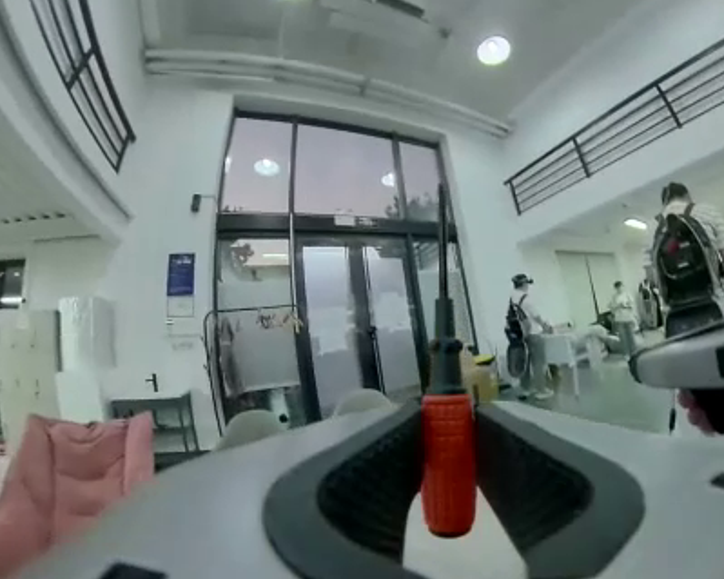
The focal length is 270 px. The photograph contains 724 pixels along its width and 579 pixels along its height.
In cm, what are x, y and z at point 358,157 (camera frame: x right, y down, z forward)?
(-11.9, -185.1, 370.8)

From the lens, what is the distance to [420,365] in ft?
11.897

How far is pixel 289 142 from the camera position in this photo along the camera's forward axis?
344.3 centimetres

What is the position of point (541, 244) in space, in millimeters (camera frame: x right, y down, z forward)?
(3142, -813, 4121)

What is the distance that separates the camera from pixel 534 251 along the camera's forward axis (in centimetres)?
403.6

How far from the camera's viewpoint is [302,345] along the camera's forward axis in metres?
3.250

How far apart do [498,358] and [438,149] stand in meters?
3.486

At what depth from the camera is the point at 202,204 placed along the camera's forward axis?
2.872 meters

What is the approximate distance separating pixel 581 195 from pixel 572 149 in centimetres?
74.4

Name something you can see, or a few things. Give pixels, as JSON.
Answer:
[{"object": "black shaft", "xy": [443, 269]}]

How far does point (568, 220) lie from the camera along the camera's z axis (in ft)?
10.779

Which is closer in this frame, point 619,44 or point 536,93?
point 619,44

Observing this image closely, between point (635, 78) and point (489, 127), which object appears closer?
point (635, 78)

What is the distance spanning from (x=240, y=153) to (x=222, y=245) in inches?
45.80

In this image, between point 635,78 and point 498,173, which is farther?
point 498,173

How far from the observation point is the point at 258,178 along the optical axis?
3283 mm

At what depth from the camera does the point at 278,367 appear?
10.374 feet

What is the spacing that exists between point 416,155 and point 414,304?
233.8 cm
